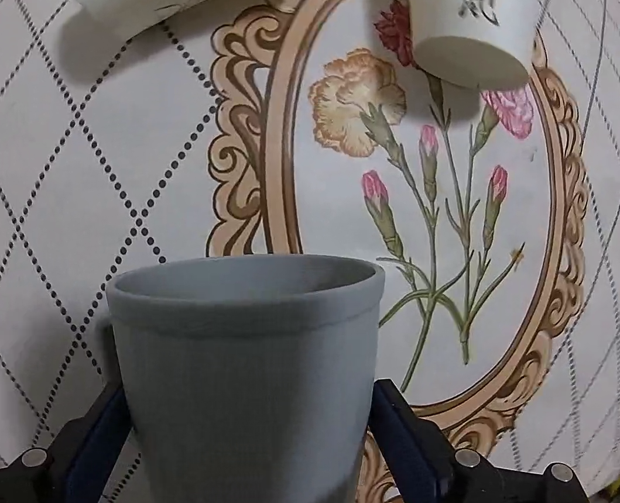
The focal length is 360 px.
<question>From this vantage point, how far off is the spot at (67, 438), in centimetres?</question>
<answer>6.3 centimetres.</answer>
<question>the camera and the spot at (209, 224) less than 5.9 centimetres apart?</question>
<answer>no</answer>
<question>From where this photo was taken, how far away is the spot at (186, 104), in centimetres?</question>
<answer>I'd say 14.0 centimetres.</answer>
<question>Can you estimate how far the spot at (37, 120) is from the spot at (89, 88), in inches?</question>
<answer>Estimated: 1.3 inches.</answer>
